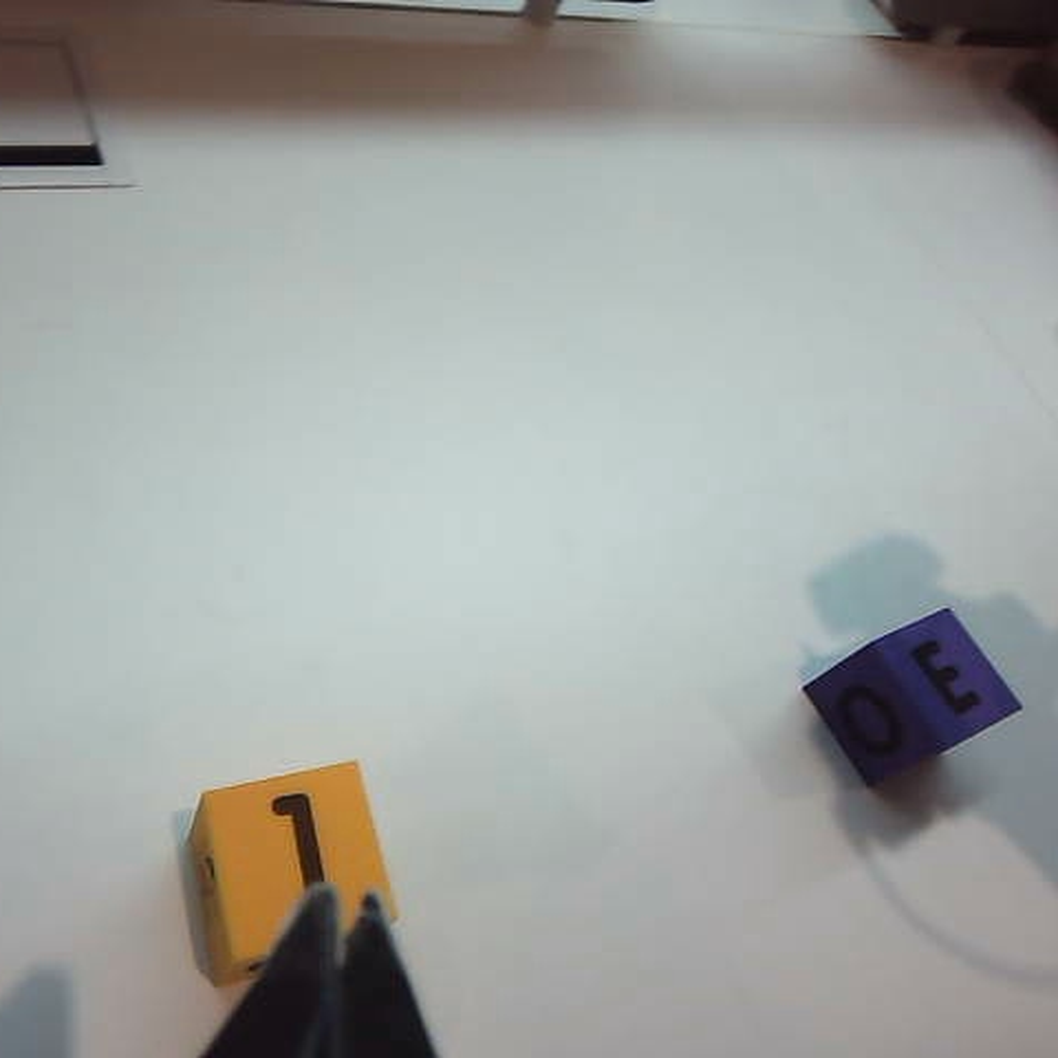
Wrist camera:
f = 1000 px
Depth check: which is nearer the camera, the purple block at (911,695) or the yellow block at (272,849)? the yellow block
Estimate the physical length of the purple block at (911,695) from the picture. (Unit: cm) around 7 centimeters
